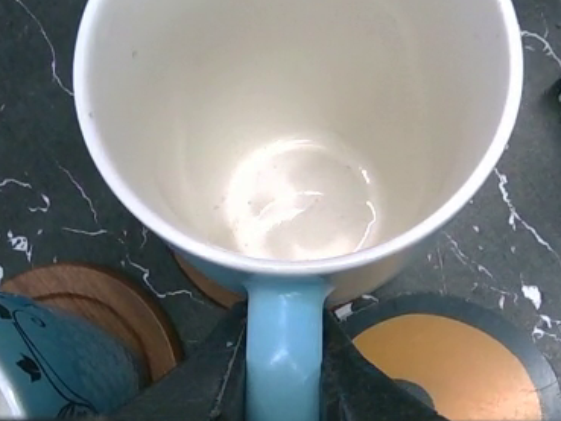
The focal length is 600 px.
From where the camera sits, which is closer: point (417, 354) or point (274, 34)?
point (274, 34)

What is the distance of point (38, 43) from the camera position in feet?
0.790

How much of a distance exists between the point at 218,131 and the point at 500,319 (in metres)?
0.120

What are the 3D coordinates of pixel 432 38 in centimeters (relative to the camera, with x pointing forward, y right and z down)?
(13.0, 3.3, -3.7)

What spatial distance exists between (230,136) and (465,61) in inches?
2.92

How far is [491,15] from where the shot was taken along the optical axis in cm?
11.0

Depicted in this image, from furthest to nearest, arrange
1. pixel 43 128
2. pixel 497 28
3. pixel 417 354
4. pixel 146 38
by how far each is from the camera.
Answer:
pixel 43 128 > pixel 417 354 > pixel 146 38 > pixel 497 28

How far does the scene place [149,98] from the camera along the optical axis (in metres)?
0.137

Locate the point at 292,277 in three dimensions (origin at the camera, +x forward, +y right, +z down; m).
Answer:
(0.102, 0.002, 0.012)

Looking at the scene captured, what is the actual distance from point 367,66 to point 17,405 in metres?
0.110

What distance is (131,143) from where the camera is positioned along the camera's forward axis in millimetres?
128

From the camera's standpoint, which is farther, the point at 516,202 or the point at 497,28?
the point at 516,202

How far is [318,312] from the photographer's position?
0.113m

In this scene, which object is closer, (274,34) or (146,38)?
(146,38)

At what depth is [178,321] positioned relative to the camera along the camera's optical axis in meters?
0.221

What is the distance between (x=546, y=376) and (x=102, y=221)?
17.2 cm

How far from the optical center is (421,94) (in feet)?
0.466

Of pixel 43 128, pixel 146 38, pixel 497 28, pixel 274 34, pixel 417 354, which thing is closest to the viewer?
pixel 497 28

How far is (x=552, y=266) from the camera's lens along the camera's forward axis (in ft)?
0.685

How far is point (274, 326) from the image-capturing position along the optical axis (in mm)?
109

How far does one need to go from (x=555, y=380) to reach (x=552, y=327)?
1.9 centimetres

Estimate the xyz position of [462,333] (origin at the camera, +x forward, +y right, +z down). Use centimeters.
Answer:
(20.9, 6.5, 4.4)

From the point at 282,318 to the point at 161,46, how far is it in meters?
0.067
